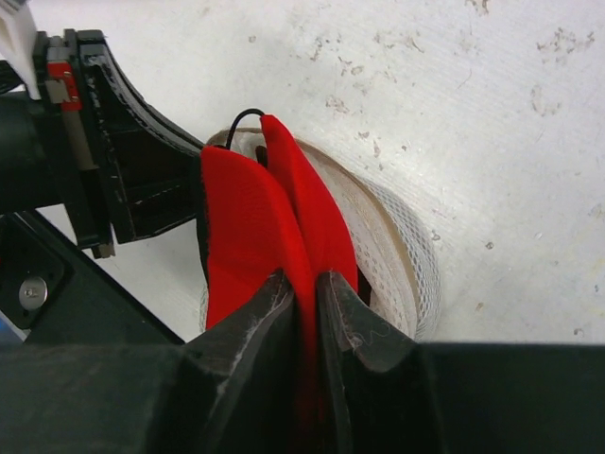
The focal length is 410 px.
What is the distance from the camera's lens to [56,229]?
38.3 centimetres

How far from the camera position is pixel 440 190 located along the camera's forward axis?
296mm

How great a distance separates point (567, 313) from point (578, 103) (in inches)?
5.77

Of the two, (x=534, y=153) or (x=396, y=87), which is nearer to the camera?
(x=534, y=153)

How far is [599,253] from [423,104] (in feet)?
0.52

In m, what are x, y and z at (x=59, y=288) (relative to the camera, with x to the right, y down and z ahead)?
(-0.215, 0.054, 0.365)

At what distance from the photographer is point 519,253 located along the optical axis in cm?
27.7

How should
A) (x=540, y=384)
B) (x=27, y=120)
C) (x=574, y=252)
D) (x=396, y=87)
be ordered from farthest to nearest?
(x=396, y=87), (x=574, y=252), (x=27, y=120), (x=540, y=384)

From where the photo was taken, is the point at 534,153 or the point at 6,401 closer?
the point at 6,401

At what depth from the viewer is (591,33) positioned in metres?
0.29

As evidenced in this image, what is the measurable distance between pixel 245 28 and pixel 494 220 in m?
0.26

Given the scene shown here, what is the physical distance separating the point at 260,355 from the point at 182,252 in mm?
286

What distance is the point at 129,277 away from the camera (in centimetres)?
35.3

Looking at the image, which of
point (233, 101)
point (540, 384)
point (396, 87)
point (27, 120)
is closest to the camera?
point (540, 384)

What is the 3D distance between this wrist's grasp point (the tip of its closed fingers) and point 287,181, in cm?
3.6

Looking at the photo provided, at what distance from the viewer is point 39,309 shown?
364 mm

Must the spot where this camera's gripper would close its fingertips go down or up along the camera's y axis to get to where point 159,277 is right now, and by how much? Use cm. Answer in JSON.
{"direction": "down", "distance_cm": 2.4}

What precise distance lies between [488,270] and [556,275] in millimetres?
43

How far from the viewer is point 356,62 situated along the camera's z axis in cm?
32.9

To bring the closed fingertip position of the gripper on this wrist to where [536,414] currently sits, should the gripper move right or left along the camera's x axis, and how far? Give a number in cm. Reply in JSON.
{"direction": "right", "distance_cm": 1.6}

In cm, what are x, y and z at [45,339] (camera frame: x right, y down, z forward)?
(-22.5, 9.8, 36.4)

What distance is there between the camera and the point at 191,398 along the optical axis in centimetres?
4.0

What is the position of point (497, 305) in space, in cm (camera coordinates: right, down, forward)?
(13.3, 5.4, 27.5)

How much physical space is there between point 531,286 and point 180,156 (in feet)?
0.79

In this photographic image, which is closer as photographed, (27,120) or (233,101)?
(27,120)

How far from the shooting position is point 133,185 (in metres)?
0.22

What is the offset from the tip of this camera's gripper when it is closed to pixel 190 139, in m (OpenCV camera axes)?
(-0.067, -0.070, 0.094)
